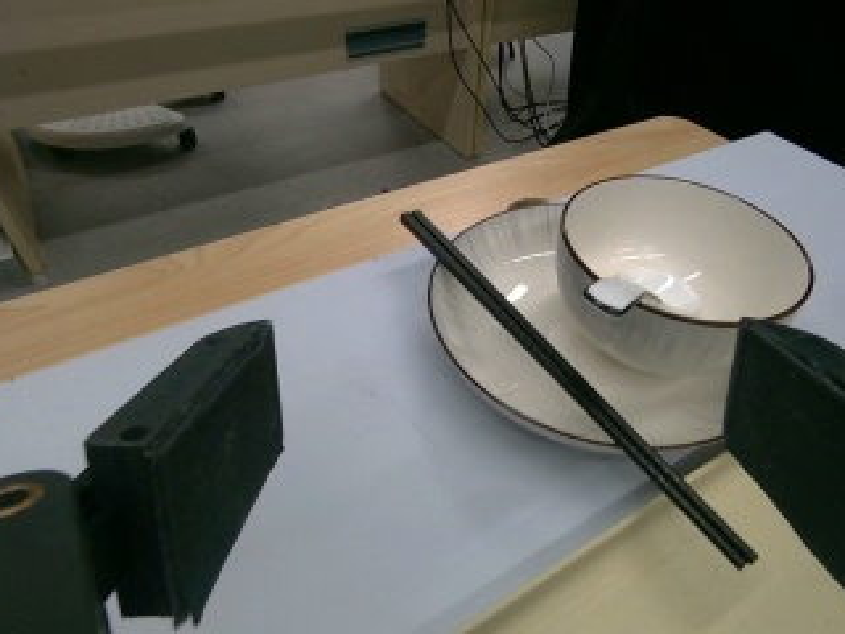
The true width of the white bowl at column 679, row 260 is 4 inches.
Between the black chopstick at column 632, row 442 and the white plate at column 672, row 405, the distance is 3 inches.
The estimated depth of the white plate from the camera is 11 inches.
